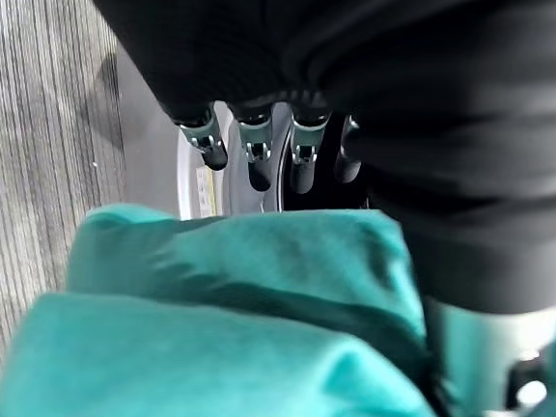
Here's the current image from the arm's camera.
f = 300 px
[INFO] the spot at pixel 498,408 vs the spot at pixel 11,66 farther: the spot at pixel 11,66
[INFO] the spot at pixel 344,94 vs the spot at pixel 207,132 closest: the spot at pixel 344,94
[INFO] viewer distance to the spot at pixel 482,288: 6 centimetres
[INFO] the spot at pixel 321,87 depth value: 7 centimetres
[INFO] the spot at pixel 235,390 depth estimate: 7 centimetres
